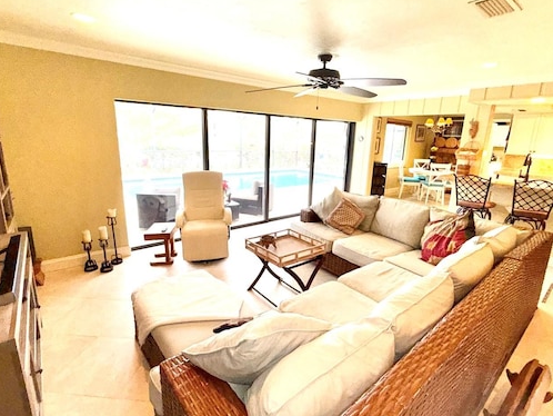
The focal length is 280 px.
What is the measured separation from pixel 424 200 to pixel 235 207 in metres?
4.88

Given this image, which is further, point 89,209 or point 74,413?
point 89,209

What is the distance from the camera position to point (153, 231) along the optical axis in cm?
336

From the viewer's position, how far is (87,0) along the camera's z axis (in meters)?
1.85

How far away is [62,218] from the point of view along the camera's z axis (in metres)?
3.18

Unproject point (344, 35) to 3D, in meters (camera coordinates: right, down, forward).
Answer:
(0.57, -1.42, 2.24)

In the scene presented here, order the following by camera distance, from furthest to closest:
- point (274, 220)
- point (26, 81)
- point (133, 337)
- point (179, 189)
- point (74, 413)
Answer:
point (274, 220) > point (179, 189) > point (26, 81) > point (133, 337) > point (74, 413)

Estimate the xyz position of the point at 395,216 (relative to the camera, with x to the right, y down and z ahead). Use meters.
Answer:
(1.35, 0.09, 3.06)

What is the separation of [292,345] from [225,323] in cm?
73

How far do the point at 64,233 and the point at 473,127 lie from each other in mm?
5677

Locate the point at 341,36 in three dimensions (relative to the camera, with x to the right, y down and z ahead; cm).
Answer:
(55, -143, 227)

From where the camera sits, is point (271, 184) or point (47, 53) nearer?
point (47, 53)

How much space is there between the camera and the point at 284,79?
419 cm

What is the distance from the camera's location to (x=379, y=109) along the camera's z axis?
561 centimetres

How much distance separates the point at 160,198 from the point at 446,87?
15.5 ft

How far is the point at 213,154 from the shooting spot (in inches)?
165

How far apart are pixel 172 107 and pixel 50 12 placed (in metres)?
1.71

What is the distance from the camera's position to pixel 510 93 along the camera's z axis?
3587 millimetres

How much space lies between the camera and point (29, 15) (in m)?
2.15

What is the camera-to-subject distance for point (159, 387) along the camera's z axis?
1.26 meters

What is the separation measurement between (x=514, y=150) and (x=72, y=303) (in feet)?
25.4

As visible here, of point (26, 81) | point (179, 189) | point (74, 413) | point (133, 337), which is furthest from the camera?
point (179, 189)

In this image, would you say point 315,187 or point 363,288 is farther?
point 315,187
